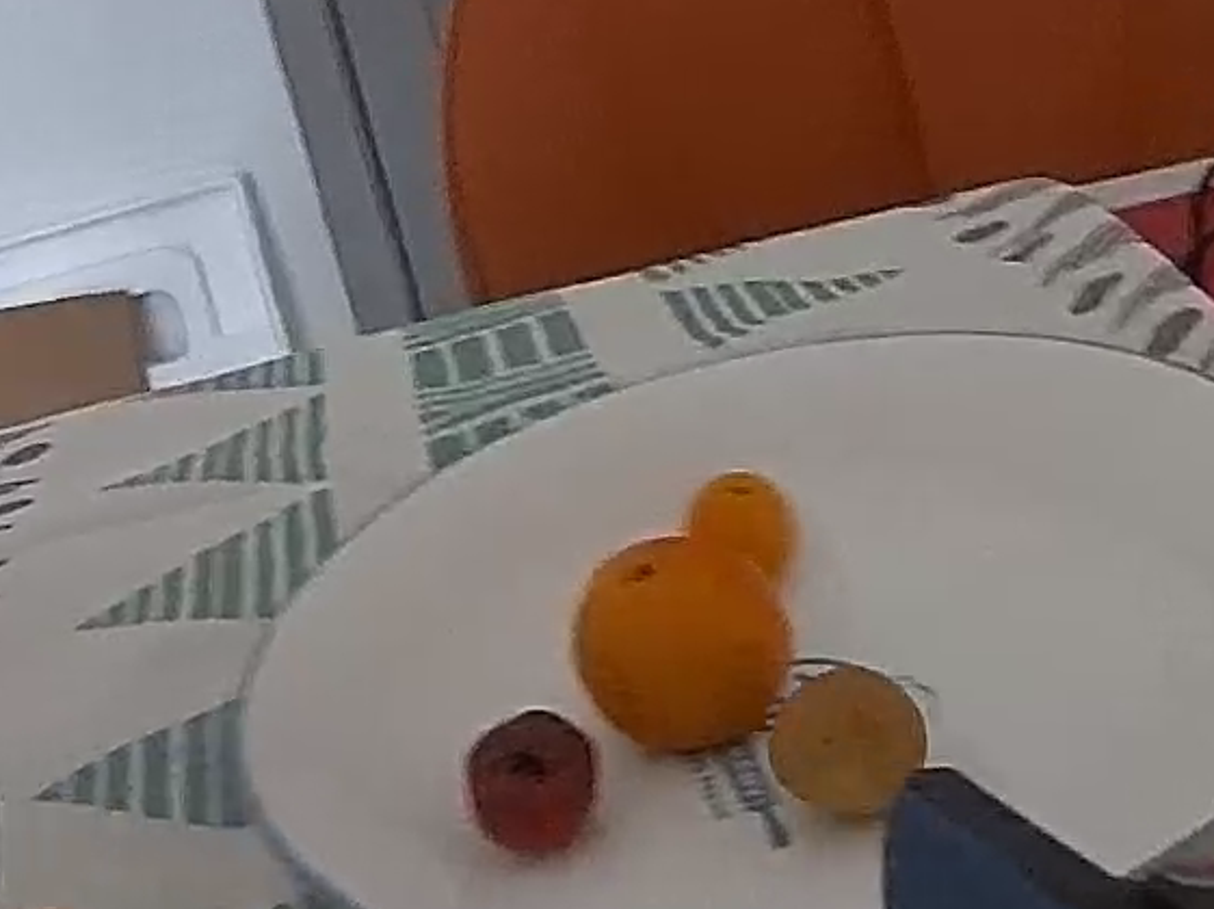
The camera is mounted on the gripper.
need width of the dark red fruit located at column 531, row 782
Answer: About 0.9 in, judging by the image.
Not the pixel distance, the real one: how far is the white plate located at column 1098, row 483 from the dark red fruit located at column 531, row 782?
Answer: Best guess: 5.2 in.
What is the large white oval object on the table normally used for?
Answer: Holding or serving food
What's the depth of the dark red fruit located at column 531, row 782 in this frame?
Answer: Close to 10.8 in.
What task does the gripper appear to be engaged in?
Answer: Picking up or placing fruit
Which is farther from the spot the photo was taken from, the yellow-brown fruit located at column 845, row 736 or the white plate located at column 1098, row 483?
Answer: The white plate is more distant.
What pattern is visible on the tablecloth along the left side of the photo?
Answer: The tablecloth has green striped triangles on a pale background.
